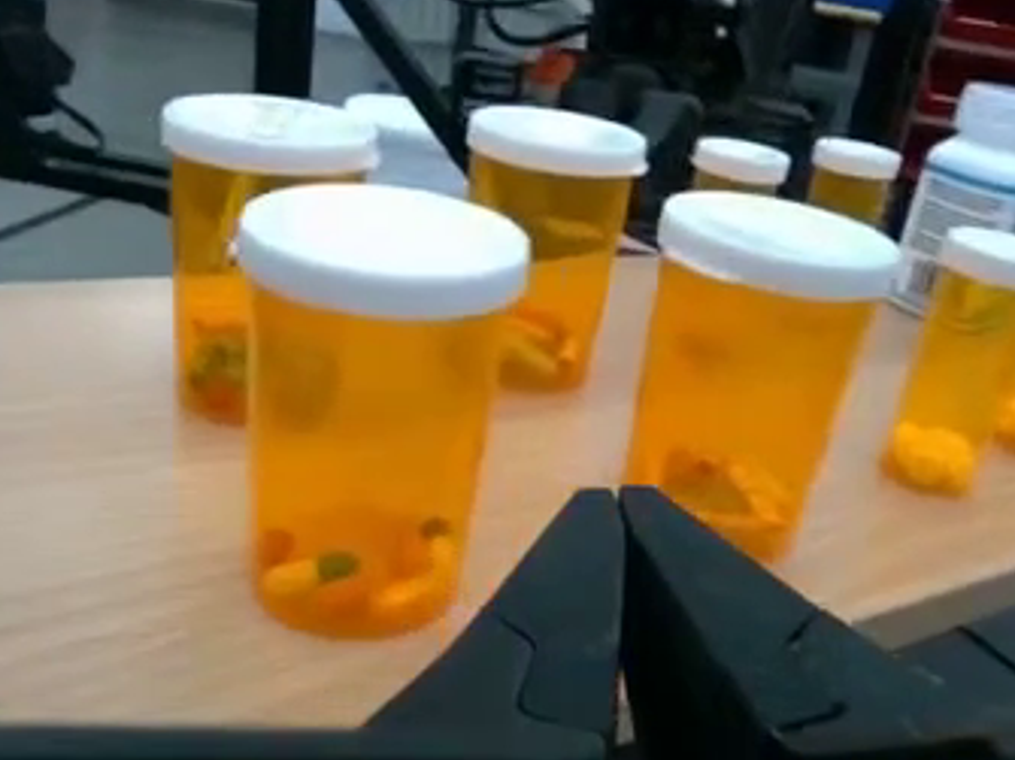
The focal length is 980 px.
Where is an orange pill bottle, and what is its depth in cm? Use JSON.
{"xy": [380, 264], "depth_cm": 13.6}
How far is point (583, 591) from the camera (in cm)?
7.7
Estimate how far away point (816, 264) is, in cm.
16.8
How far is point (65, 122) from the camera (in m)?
0.861
